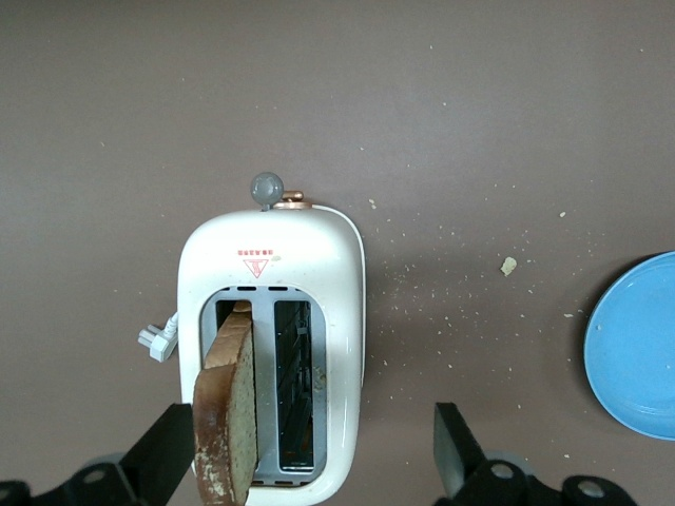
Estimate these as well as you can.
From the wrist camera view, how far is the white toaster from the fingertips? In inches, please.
Around 5.1 in, I'd say.

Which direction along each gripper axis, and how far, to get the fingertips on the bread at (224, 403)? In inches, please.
It's 2.1 in to the left, 0.9 in down and 2.2 in forward in the gripper's frame.

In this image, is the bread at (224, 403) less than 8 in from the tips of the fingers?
yes

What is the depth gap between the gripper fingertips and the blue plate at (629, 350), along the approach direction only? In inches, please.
Looks like 10.2 in.

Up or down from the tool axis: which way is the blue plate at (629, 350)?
It's down.

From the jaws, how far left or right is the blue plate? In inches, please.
Close to 12.3 in to the right.

